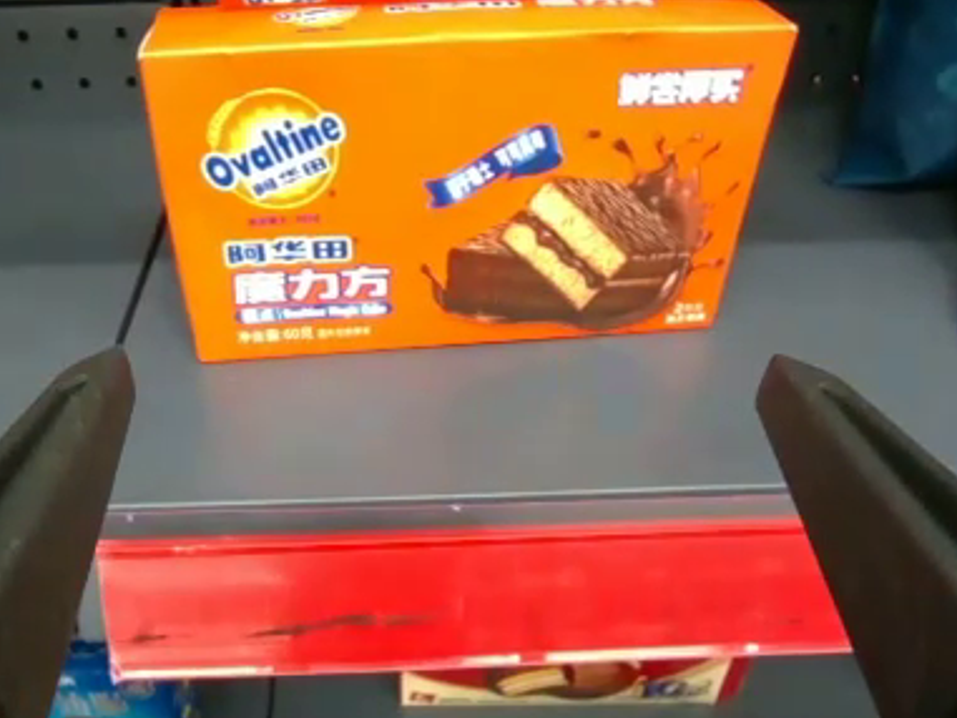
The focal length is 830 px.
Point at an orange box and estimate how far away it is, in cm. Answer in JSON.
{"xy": [455, 166], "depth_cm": 23.9}
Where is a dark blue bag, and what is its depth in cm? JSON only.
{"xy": [918, 141], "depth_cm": 34.5}
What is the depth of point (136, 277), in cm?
31.8
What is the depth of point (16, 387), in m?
0.268
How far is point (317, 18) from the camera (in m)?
0.229
